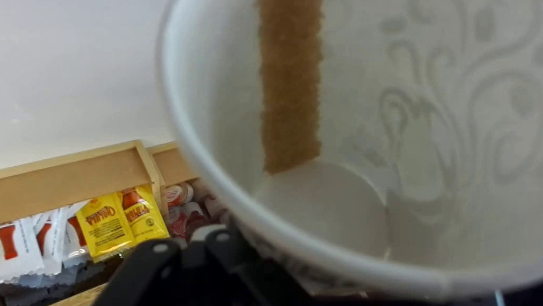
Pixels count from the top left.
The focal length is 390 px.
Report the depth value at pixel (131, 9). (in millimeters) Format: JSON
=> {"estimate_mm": 277}
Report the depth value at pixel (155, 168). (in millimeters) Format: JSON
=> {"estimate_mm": 393}
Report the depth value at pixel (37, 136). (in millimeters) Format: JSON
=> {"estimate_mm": 327}
